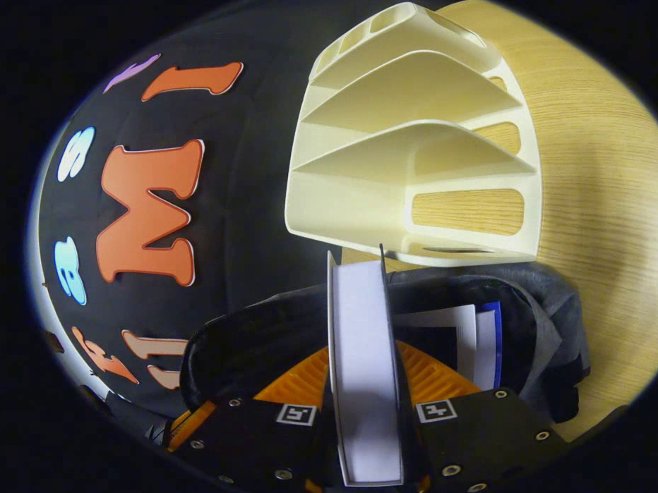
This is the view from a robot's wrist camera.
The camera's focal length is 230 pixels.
[request] Depth to pixel [419, 378], please.
a) 8.5 cm
b) 4.2 cm
[reply] a
[request] Which object has the greater depth, pixel [274, 408] or pixel [551, 234]?
a) pixel [274, 408]
b) pixel [551, 234]
[reply] b
[request] What's the camera depth reading for pixel [207, 175]?
a) 132.2 cm
b) 47.8 cm
c) 28.7 cm
d) 79.5 cm
[reply] b
